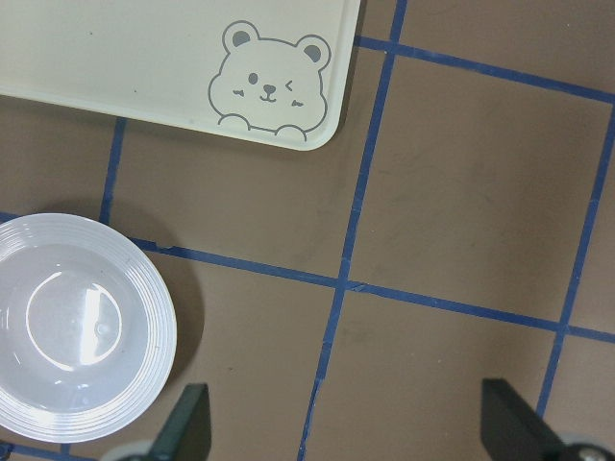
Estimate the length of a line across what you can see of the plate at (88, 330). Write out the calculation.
Actual size ≈ 21.5 cm
Edge pixels: (88, 219), (88, 439)
Size in the image = 439 - 219 = 220 px
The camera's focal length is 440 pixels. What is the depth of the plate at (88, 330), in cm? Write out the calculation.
Depth = focal length * actual size / size in the image = 440 * 21.5 / 220 = 43.0 cm
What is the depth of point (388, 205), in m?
0.450
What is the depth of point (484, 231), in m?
0.455
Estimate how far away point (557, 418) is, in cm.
47.5
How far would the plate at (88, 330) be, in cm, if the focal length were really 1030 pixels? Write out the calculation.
Depth = focal length * actual size / size in the image = 1030 * 21.5 / 220 = 100.7 cm
